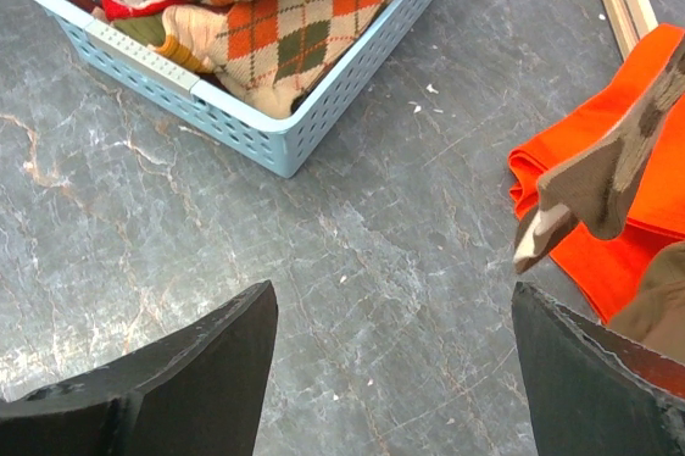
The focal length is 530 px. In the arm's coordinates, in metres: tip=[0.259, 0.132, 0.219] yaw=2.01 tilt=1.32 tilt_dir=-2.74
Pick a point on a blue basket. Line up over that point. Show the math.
Blue basket: at (278, 143)
Spot straight below the gripper: (341, 392)
Error right in the picture: about -0.050 m
Error up in the picture: about 0.141 m
Picture right, in the arm's axes = (cos(yaw), sin(yaw)) = (cos(2.01), sin(2.01)) = (-0.425, 0.905)
Picture up, in the arm's axes = (-sin(yaw), cos(yaw)) = (-0.905, -0.425)
Move = error right * picture right + error up * picture up = -0.050 * (-0.425, 0.905) + 0.141 * (-0.905, -0.425) = (-0.106, -0.105) m
Goal = tip + move = (0.259, 0.132) + (-0.106, -0.105) = (0.153, 0.027) m
Length of the move = sqrt((-0.106)^2 + (-0.105)^2) = 0.149 m
Lined up before the move (within 0.02 m)? 0.149 >= 0.02, so no
